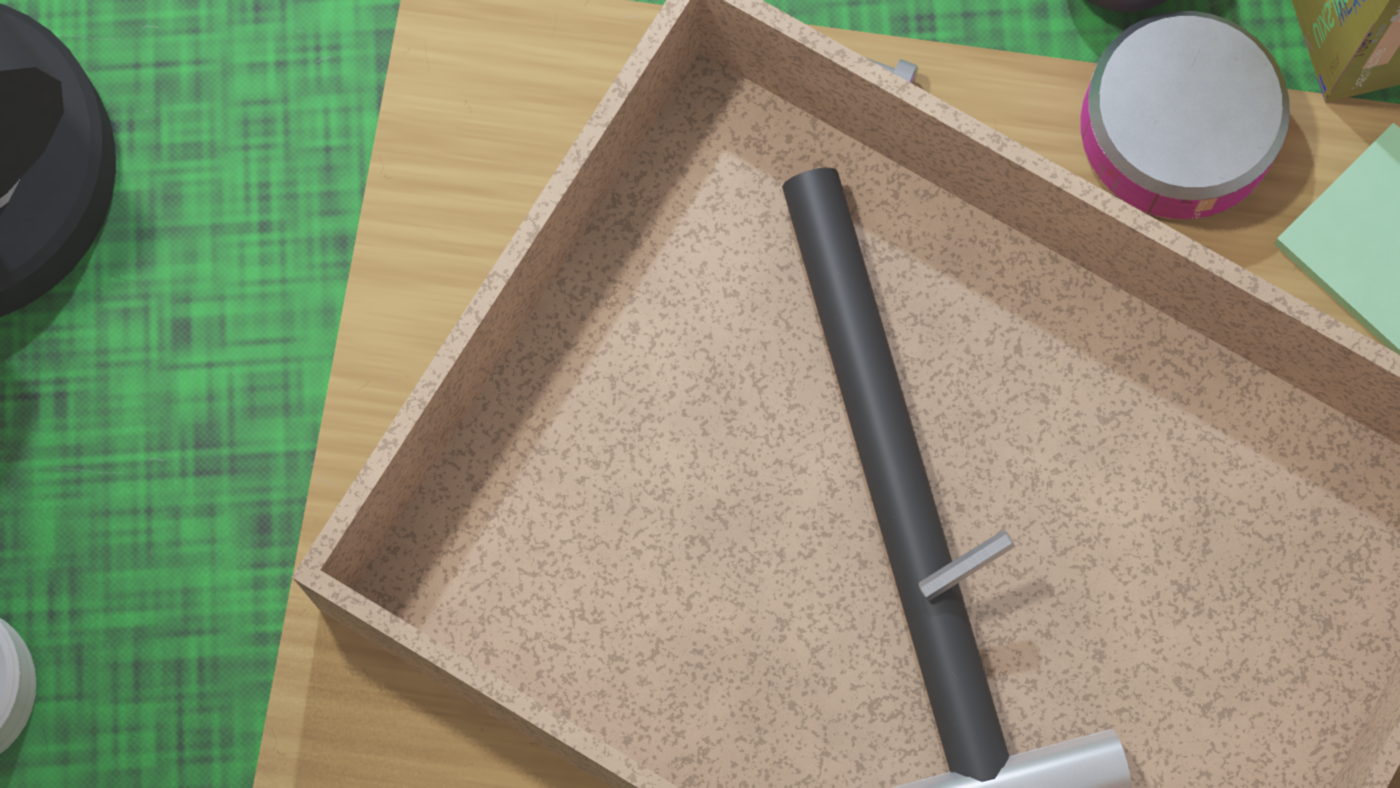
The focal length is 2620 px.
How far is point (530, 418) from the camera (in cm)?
110.4
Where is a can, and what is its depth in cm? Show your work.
Pixel: (1184, 115)
Endpoints: (1096, 66), (1271, 163)
Apparent size = √((1271 - 1096)² + (163 - 66)²) = 200 px
Physical size ≈ 8.4 cm
Distance = focal length · physical size / apparent size = 2620 · 8.4 / 200 = 110.0 cm
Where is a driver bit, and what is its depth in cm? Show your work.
Pixel: (966, 564)
Endpoints: (922, 592), (1010, 537)
Apparent size = √((1010 - 922)² + (592 - 537)²) = 104 px
Physical size ≈ 4.2 cm
Distance = focal length · physical size / apparent size = 2620 · 4.2 / 104 = 105.8 cm
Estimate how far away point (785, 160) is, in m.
1.13
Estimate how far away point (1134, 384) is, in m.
1.11
